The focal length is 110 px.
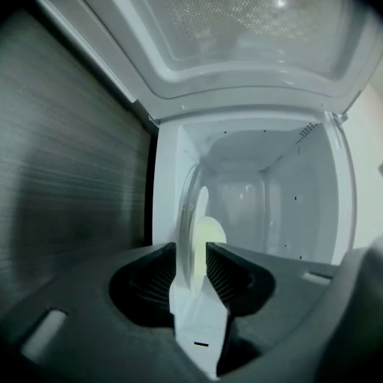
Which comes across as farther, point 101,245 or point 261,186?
point 261,186

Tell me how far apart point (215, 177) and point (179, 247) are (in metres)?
0.270

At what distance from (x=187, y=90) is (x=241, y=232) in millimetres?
371

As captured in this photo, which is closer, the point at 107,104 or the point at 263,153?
the point at 107,104

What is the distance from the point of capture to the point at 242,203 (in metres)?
0.338

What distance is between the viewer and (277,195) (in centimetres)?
24.2

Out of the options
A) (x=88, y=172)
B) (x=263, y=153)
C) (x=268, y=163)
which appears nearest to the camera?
(x=88, y=172)

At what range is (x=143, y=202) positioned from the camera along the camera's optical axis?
129mm

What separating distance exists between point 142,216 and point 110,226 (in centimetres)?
4.3

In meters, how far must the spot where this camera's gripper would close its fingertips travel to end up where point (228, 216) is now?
0.258

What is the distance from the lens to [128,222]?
0.106 m

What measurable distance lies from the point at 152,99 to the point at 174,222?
12.9 cm

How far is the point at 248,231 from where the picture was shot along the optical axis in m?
0.323

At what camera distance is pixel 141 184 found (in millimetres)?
126

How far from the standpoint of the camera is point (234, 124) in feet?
0.382

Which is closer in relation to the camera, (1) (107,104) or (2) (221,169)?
(1) (107,104)

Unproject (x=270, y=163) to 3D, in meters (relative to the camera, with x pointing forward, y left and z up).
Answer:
(0.243, -0.199, 0.068)

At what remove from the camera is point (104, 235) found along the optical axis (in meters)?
0.080

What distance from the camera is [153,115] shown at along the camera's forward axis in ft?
0.369

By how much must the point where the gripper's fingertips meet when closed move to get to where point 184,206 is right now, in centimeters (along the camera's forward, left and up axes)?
(1.9, 1.8, 3.5)

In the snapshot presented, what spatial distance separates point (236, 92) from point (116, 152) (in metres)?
0.124

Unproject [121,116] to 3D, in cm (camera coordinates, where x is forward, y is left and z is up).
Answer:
(9.0, 7.0, 7.5)

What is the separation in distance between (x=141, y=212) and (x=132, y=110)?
117 mm

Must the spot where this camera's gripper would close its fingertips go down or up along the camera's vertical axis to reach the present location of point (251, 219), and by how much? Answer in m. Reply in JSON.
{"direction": "down", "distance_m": 0.034}

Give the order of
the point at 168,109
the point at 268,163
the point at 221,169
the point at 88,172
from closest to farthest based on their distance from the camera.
1. the point at 88,172
2. the point at 168,109
3. the point at 268,163
4. the point at 221,169

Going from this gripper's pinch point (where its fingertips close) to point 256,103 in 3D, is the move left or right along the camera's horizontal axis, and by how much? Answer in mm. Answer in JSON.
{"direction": "right", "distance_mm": 54}

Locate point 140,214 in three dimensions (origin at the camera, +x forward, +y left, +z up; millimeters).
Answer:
(123, 59, -27)
